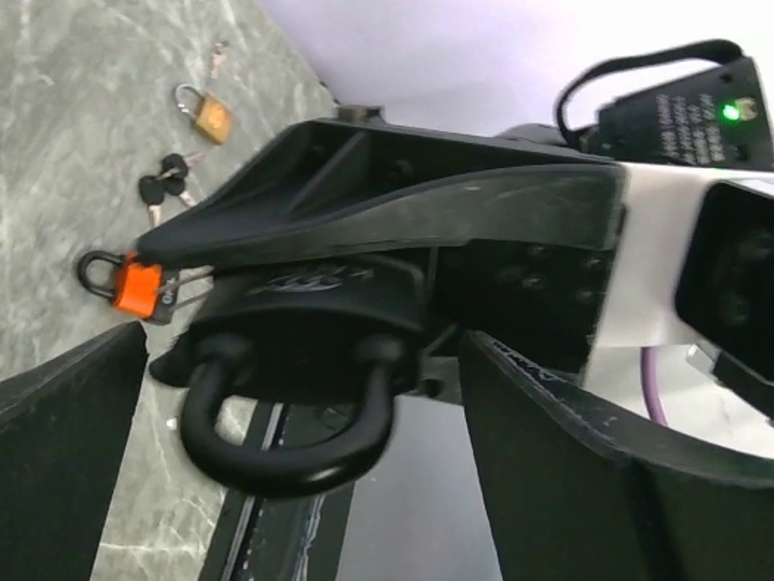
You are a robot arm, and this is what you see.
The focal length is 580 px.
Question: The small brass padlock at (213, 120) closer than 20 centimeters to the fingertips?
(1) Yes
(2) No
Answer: 2

